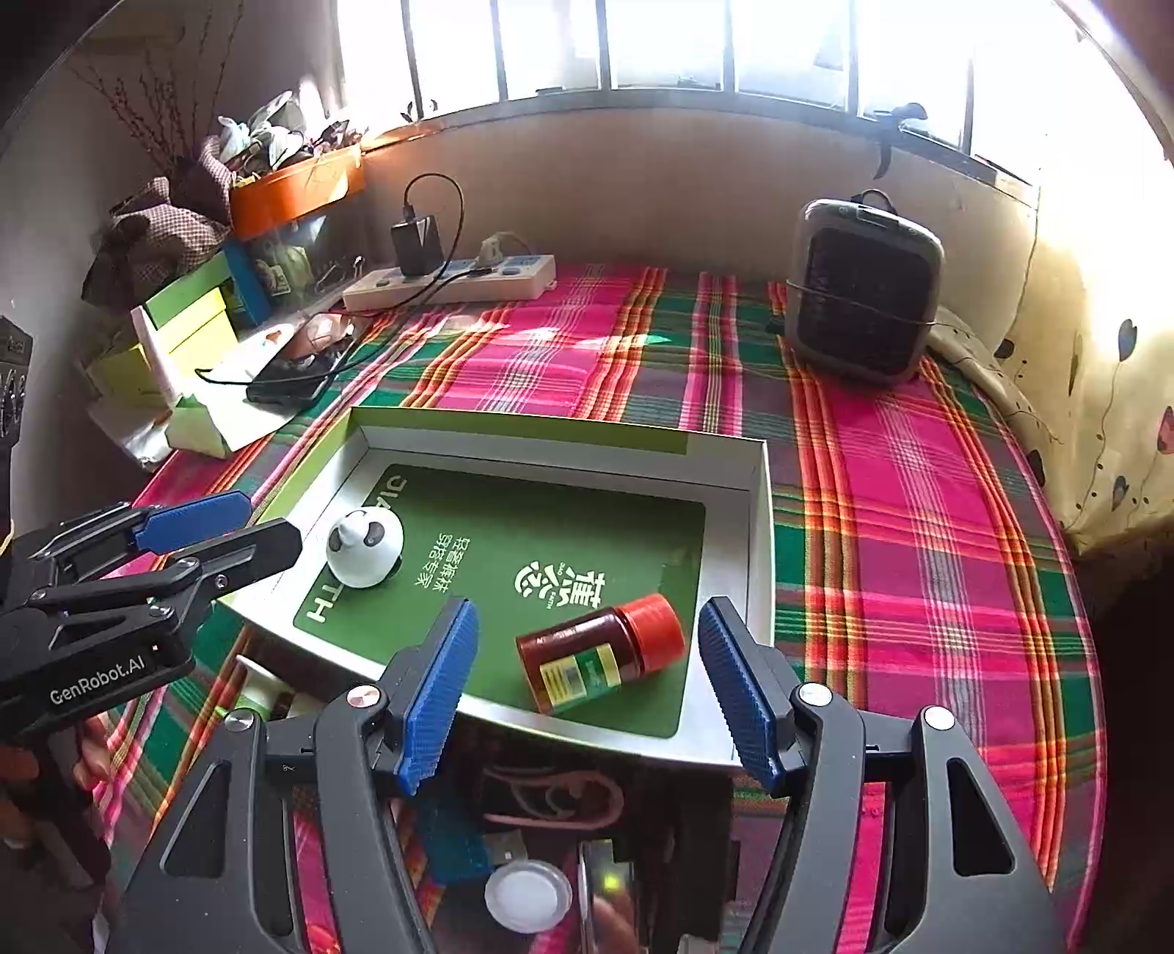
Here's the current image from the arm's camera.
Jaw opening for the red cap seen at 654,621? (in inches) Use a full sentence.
The width across the red cap seen at 654,621 works out to 0.6 inches.
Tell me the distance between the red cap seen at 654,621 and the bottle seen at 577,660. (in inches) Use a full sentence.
The 3D distance between the red cap seen at 654,621 and the bottle seen at 577,660 comes to 1.2 inches.
